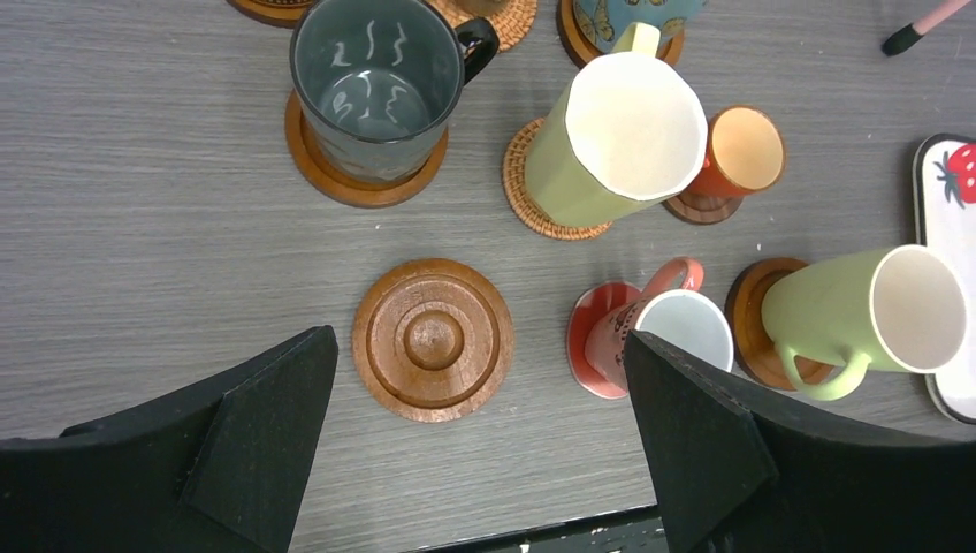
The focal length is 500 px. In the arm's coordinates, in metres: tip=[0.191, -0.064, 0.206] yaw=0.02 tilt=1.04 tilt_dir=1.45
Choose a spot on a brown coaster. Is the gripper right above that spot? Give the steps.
Brown coaster: pixel (432, 327)
Spot straight below the gripper: (414, 345)
Error right in the image ~ 0.011 m
Error up in the image ~ 0.013 m
Image right, in the arm's axes = (cos(yaw), sin(yaw)) = (cos(0.02), sin(0.02)) = (1.000, 0.020)
Image up, in the arm's axes = (-sin(yaw), cos(yaw)) = (-0.020, 1.000)
Move = error right * image right + error up * image up = 0.011 * (1.000, 0.020) + 0.013 * (-0.020, 1.000) = (0.011, 0.013) m
New position = tip + move = (0.191, -0.064) + (0.011, 0.013) = (0.202, -0.051) m
Distance to move = sqrt(0.011**2 + 0.013**2) = 0.017 m
Lined up (within 0.02 m)? 0.017 < 0.02, so yes
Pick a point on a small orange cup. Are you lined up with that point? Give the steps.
Small orange cup: pixel (744, 167)
Spot straight below the gripper: (414, 345)
Error right in the image ~ 0.222 m
Error up in the image ~ 0.125 m
Image right, in the arm's axes = (cos(yaw), sin(yaw)) = (cos(0.02), sin(0.02)) = (1.000, 0.020)
Image up, in the arm's axes = (-sin(yaw), cos(yaw)) = (-0.020, 1.000)
Move = error right * image right + error up * image up = 0.222 * (1.000, 0.020) + 0.125 * (-0.020, 1.000) = (0.220, 0.129) m
New position = tip + move = (0.191, -0.064) + (0.220, 0.129) = (0.411, 0.065) m
Distance to move = sqrt(0.220**2 + 0.129**2) = 0.255 m
Lined up (within 0.02 m)? 0.255 >= 0.02, so no
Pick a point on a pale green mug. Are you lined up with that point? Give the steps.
Pale green mug: pixel (866, 311)
Spot straight below the gripper: (414, 345)
Error right in the image ~ 0.264 m
Error up in the image ~ 0.021 m
Image right, in the arm's axes = (cos(yaw), sin(yaw)) = (cos(0.02), sin(0.02)) = (1.000, 0.020)
Image up, in the arm's axes = (-sin(yaw), cos(yaw)) = (-0.020, 1.000)
Move = error right * image right + error up * image up = 0.264 * (1.000, 0.020) + 0.021 * (-0.020, 1.000) = (0.264, 0.026) m
New position = tip + move = (0.191, -0.064) + (0.264, 0.026) = (0.455, -0.038) m
Distance to move = sqrt(0.264**2 + 0.026**2) = 0.265 m
Lined up (within 0.02 m)? 0.265 >= 0.02, so no
